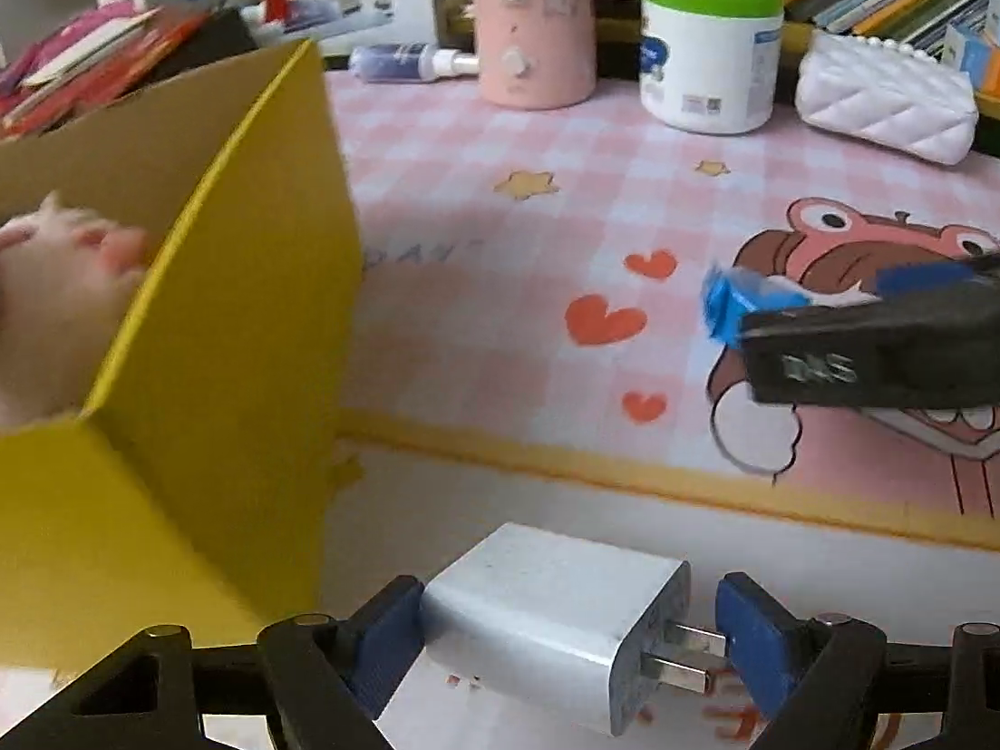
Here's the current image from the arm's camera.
To check whether a tray fits between them, you run a ruler from the pink plush toy toward the white plug charger. Which way in the picture does it point, left or right?

right

Would pulling the white plug charger toward the white quilted purse mean dragging it to the left in the image?

no

Cutting a strip off one side of this photo to lose the white quilted purse but keep the pink plush toy, which side should I cut, right or left?

right

Scanning the photo from its right edge to its left, does the centre come before or after the yellow box at (170, 503)?

before

Is it a mistake to try to cover the white plug charger with a cloth cut exactly to the outline of the white quilted purse?

no

If the only one of the white quilted purse and the pink plush toy left unmoved is the one nearest the lens, is the white quilted purse left unmoved?

no

